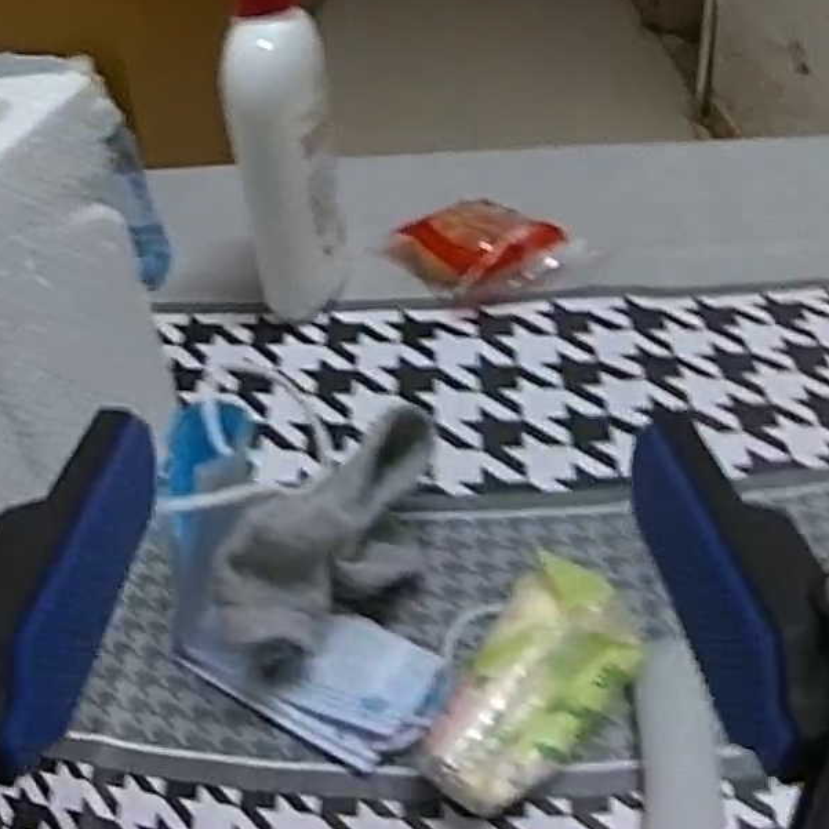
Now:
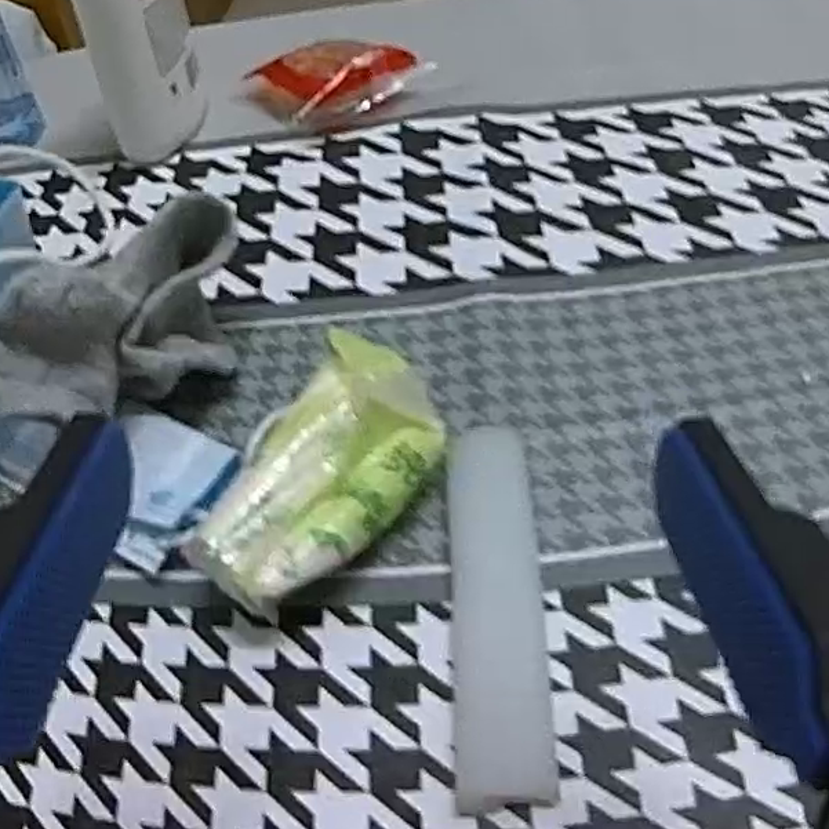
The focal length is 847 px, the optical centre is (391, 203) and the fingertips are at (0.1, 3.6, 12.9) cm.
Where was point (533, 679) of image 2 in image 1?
out of view
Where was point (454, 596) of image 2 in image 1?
[645, 790]
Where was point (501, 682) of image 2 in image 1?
out of view
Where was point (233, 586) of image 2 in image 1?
[465, 796]
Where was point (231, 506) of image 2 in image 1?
[460, 725]
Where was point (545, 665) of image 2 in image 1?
out of view
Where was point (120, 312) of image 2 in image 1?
[344, 535]
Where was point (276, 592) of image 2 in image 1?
[506, 801]
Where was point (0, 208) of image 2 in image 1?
[236, 441]
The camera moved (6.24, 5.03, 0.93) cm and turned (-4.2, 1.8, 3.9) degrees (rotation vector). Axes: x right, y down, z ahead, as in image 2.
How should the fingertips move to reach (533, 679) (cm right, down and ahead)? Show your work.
In image 1: out of view, so can't triangulate
Depth by eye ≈ 17.1 cm
Right of the camera ≈ 3.3 cm
Down from the camera ≈ 11.0 cm
From the fingertips = (right, down, depth) - fingertips = (3.3, 11.0, 17.1) - (0.1, 3.6, 12.9) = (3.2, 7.4, 4.2) cm
Between the fingers? no
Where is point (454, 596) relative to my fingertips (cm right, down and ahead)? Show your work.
In image 1: (645, 790)
Lens distortion: too large to triangulate
Depth by eye ≈ 19.7 cm
Right of the camera ≈ 1.6 cm
Down from the camera ≈ 9.9 cm
From the fingertips = (right, down, depth) - fingertips = (1.6, 9.9, 19.7) - (0.1, 3.6, 12.9) = (1.5, 6.3, 6.8) cm
Between the fingers? no
